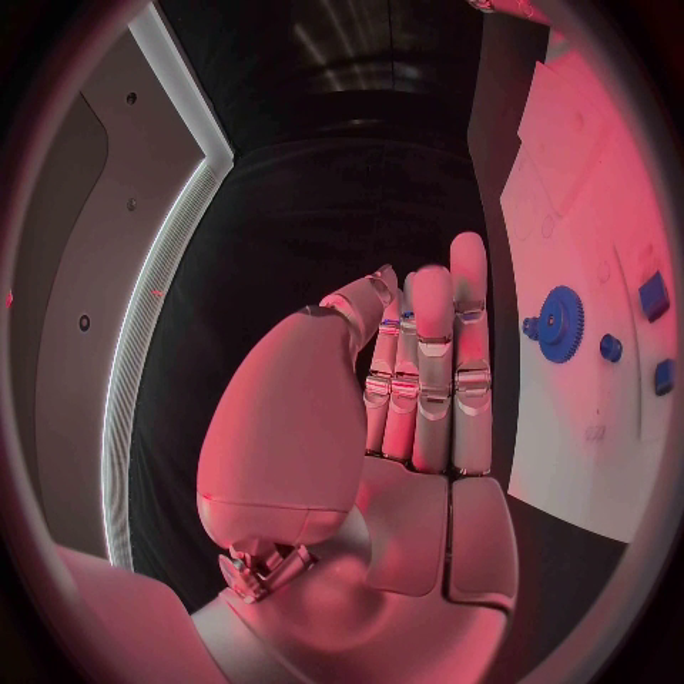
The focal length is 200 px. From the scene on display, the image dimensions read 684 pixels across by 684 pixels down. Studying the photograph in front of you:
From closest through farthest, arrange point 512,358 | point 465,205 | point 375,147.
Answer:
point 512,358, point 465,205, point 375,147

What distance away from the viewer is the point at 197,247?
1015 millimetres

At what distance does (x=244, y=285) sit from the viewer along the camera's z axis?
770 mm

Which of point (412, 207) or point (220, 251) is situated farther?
point (220, 251)

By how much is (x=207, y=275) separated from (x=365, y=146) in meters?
0.999

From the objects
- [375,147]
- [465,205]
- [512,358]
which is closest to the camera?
[512,358]

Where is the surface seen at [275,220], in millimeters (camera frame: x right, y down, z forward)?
(-325, -468, 812)

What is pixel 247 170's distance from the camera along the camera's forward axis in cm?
105.7

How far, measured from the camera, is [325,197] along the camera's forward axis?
0.756 meters

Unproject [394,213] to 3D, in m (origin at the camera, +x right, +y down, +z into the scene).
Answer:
(0.182, -0.389, 0.644)

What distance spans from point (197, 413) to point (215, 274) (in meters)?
0.566

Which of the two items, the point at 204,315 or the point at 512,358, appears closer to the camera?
the point at 512,358

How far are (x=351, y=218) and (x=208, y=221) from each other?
1073 millimetres

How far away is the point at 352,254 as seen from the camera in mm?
649

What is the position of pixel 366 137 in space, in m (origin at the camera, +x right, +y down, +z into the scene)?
(0.119, -0.894, 0.819)

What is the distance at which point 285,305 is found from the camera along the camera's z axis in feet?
2.223

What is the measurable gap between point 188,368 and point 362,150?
3.991 ft

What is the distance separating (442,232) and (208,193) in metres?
1.646

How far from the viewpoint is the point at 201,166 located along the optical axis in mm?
1044

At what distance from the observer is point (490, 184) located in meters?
0.271

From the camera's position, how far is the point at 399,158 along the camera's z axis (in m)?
0.710

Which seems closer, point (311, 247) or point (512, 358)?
point (512, 358)

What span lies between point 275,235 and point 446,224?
0.698 meters
